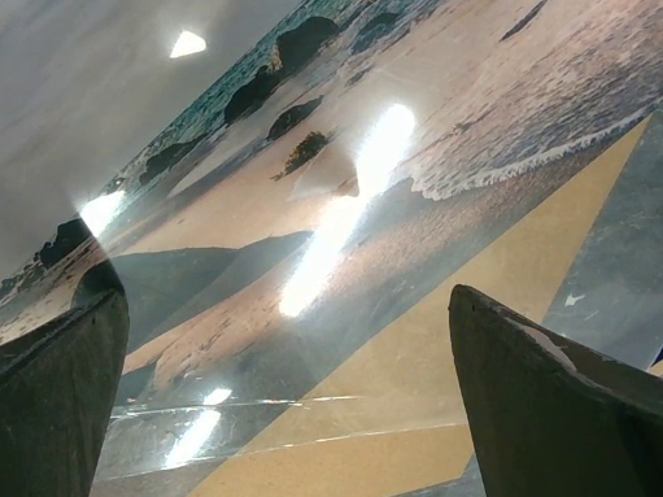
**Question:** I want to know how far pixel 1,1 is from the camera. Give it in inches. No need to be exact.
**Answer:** 4

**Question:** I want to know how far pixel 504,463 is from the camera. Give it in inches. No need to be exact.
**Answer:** 4

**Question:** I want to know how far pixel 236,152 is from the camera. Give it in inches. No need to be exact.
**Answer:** 5

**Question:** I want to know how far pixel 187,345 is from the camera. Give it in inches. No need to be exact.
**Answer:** 7

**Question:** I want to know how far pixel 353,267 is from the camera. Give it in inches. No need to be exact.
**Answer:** 7

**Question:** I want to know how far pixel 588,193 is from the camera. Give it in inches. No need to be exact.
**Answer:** 8

